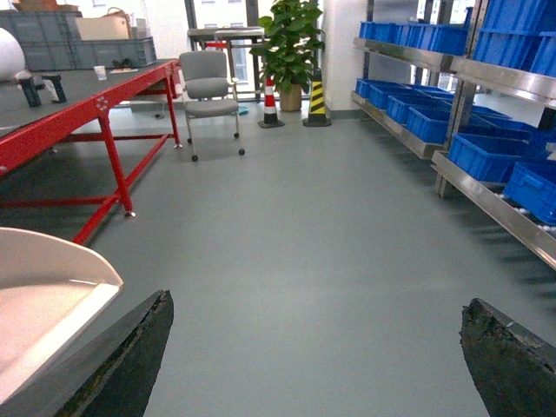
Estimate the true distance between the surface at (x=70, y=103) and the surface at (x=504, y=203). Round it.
2.2 meters
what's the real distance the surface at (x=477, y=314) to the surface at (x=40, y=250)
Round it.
0.3 meters
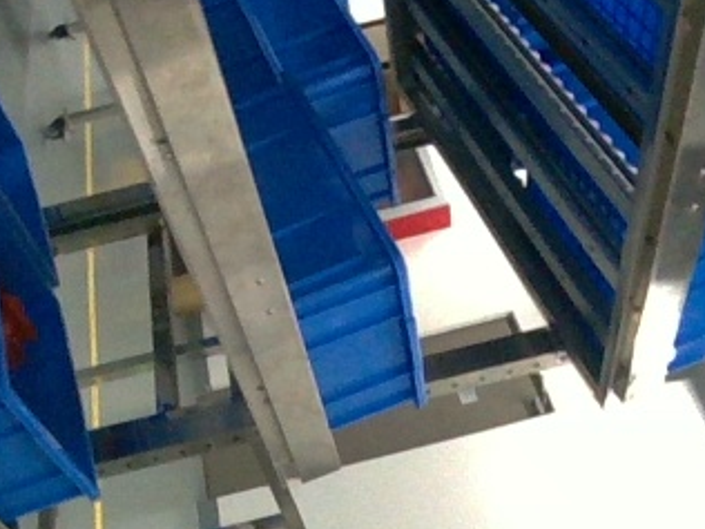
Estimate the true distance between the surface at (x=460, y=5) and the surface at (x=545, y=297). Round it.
0.5 meters
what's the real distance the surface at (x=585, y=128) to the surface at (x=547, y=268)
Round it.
0.4 meters
